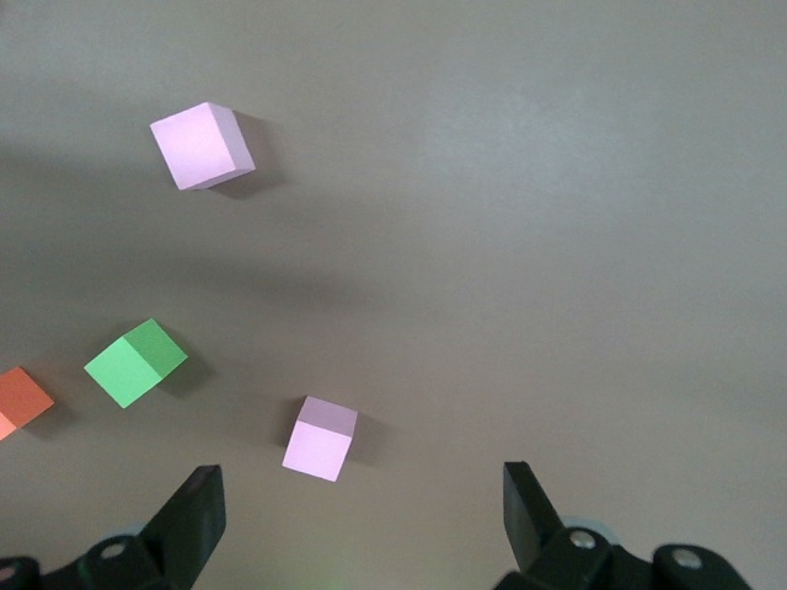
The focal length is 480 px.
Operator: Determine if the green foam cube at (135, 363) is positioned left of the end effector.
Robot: yep
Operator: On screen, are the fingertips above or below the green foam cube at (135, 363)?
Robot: below
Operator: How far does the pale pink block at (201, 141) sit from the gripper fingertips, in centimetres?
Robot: 36.8 cm
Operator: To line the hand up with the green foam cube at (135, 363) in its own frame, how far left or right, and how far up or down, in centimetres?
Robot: left 25.4 cm / down 4.6 cm
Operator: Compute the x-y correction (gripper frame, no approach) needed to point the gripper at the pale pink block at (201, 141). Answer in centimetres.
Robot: left 16.2 cm / up 16.8 cm
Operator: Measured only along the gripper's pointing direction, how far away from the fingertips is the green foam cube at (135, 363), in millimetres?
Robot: 321 mm
